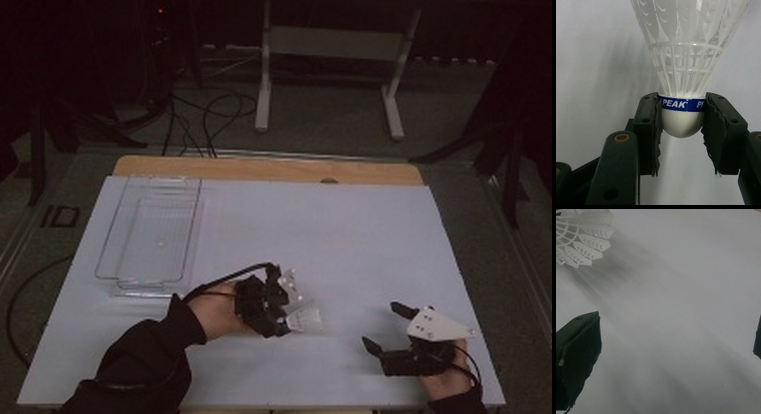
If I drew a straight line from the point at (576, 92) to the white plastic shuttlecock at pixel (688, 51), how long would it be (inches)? 4.4 in.
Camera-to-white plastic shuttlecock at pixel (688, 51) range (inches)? 3.2 in.
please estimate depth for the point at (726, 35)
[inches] 3.2 in.
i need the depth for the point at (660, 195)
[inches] 5.9 in.
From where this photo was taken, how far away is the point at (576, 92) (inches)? 6.2 in.
